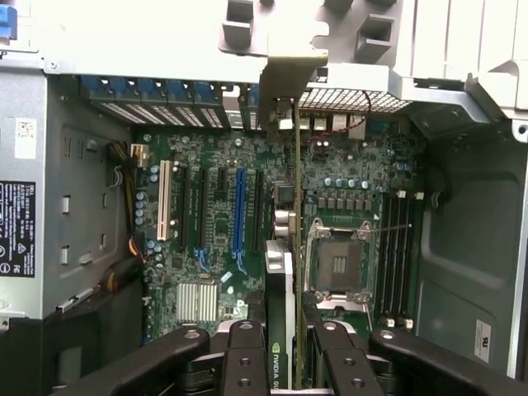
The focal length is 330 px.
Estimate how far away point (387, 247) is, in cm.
36.5
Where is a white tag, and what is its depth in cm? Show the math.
Location: (483, 333)
Opposite edges: (481, 358), (484, 322)
Size in the image = √((484 − 481)² + (358 − 322)²) = 36 px
Physical size ≈ 3.0 cm
Depth = focal length × physical size ÷ size in the image = 330 × 3.0 ÷ 36 = 27.5 cm
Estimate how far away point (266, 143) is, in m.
0.359
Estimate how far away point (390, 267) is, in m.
0.366
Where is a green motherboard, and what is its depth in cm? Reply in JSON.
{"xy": [208, 183], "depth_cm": 35.9}
